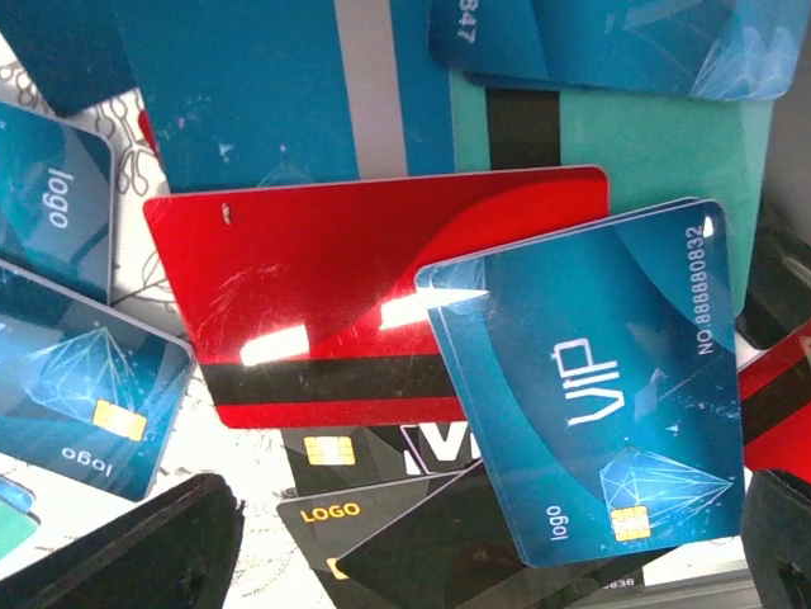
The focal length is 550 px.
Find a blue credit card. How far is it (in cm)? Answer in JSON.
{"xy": [582, 317], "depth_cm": 10.4}
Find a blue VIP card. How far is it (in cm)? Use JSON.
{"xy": [708, 50], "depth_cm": 8.6}
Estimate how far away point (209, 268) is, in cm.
10.5
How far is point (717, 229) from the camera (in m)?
0.10
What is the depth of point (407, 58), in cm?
8.8
